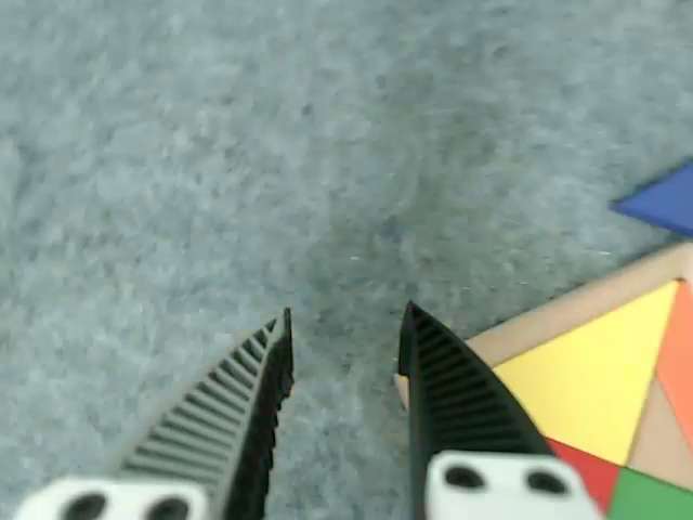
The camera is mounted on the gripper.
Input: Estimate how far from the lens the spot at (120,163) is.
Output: Roughly 15.2 cm
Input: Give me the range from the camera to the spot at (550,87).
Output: Roughly 17.0 cm
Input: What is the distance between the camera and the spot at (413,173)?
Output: Roughly 16.2 cm
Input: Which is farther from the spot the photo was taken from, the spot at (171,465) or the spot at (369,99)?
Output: The spot at (369,99)
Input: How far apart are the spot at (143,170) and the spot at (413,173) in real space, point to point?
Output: Roughly 8.5 cm
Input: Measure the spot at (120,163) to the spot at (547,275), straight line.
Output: Roughly 14.1 cm
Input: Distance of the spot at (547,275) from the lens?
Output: Roughly 16.4 cm
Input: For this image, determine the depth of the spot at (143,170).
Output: Roughly 15.3 cm
